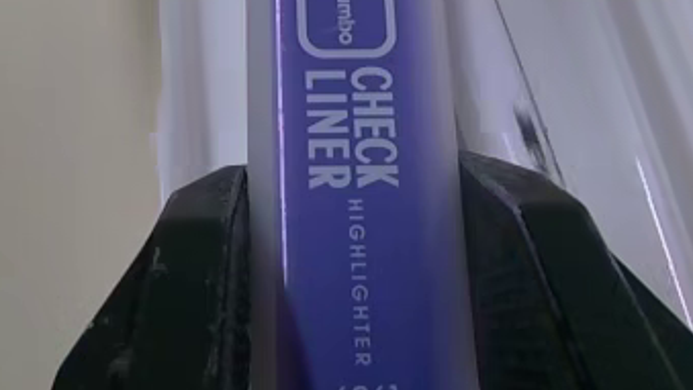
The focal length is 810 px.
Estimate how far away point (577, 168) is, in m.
0.150
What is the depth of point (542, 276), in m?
0.069
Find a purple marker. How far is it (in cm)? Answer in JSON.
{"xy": [362, 366], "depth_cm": 8.3}
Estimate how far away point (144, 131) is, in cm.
16.4
